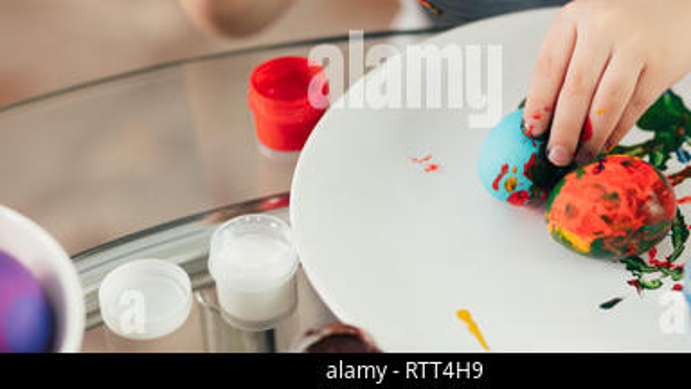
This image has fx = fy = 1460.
Q1. Quick check: the egg at (612, 208) wider than 2 centimeters?
A1. Yep.

Q2. Would a ruler show the jar lid at (144, 299) as wider than 2 centimeters?
A2. Yep.

Q3. Test: the white paint jar at (254, 271) width greater than 5 centimeters?
A3. Nope.

Q4. How wide do my fingers need to spread to hold the red paint jar at (287, 101)? Measure in centimetres. Just the number.
A4. 3.6

